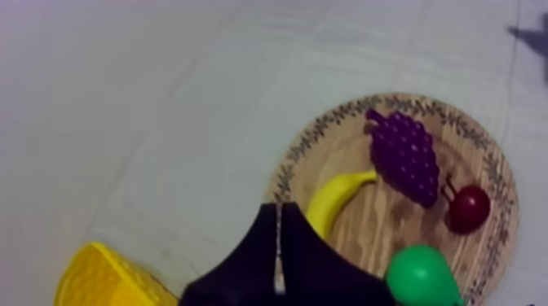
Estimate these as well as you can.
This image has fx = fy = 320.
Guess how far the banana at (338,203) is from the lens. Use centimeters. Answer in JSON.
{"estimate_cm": 37.6}

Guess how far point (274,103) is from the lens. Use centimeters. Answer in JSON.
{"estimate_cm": 51.0}

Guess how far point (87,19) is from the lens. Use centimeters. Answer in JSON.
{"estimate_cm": 42.8}

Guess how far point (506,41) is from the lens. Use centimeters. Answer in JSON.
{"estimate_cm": 39.0}

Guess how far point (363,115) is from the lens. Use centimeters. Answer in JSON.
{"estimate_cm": 43.6}

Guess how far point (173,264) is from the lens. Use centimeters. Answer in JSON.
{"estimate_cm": 45.1}

